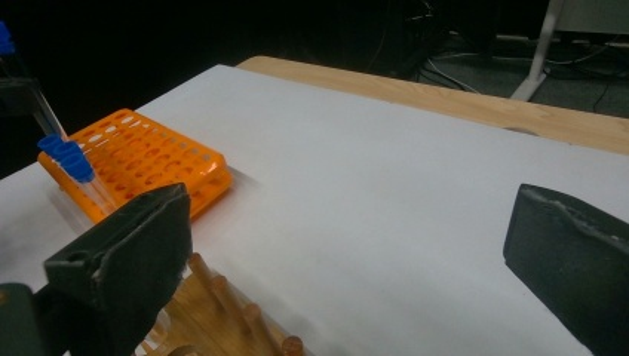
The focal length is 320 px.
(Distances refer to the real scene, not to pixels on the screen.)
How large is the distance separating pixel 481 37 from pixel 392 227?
1657mm

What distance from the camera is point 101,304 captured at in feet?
0.183

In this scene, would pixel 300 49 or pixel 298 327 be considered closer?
pixel 298 327

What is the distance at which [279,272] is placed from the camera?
0.881 feet

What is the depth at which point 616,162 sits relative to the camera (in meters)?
0.290

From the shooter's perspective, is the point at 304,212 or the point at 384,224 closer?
the point at 384,224

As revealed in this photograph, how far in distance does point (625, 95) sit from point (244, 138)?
5.487 ft

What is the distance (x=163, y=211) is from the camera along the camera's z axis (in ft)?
0.239

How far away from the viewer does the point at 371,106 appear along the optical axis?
43.5cm

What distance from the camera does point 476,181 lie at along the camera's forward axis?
0.303 m

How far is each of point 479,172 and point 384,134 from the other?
4.54 inches

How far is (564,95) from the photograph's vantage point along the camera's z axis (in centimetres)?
140.9

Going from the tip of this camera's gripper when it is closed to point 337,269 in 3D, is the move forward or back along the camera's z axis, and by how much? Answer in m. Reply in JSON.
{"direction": "forward", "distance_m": 0.148}

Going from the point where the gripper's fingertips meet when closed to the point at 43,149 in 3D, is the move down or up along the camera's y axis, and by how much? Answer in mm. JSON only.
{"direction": "up", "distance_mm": 29}

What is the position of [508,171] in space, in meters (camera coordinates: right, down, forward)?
(0.185, -0.006, 0.305)

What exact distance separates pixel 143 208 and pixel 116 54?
109.5 centimetres

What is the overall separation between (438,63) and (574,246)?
2017 mm

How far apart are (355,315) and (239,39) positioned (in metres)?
1.391

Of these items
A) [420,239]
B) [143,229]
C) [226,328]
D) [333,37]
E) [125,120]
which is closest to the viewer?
[143,229]

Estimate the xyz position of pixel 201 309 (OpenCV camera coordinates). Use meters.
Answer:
(-0.084, 0.098, 0.238)

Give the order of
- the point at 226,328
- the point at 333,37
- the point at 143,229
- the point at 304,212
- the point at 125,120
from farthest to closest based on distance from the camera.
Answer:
the point at 333,37, the point at 125,120, the point at 304,212, the point at 226,328, the point at 143,229

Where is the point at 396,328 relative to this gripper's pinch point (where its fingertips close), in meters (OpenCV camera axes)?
(0.048, 0.096, 0.106)

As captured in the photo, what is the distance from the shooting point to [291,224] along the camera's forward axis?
305 millimetres

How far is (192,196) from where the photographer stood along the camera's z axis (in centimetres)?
32.0

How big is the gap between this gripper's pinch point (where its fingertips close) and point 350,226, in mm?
183

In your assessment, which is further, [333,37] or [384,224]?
[333,37]

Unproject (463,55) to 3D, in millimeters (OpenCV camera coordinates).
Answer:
(867, -707, 1858)
